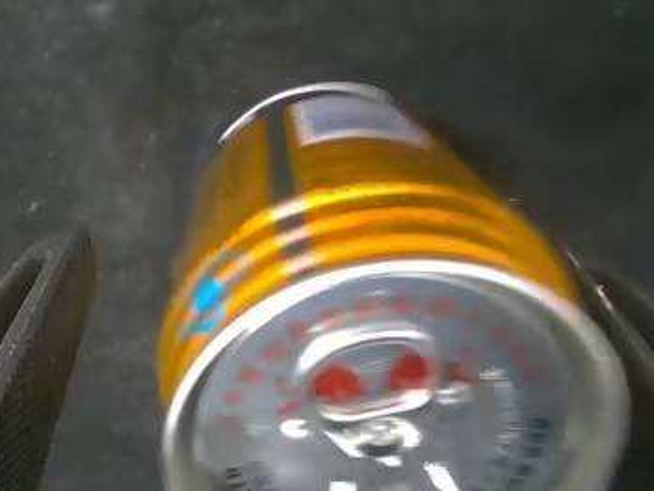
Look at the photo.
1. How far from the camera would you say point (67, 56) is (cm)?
13.3 centimetres
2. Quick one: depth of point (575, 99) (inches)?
5.8 inches
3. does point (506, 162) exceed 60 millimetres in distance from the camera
Yep
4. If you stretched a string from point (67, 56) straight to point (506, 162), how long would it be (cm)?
10.5 centimetres
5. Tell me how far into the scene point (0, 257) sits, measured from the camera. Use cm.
15.0 centimetres
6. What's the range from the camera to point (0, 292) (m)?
0.096 metres
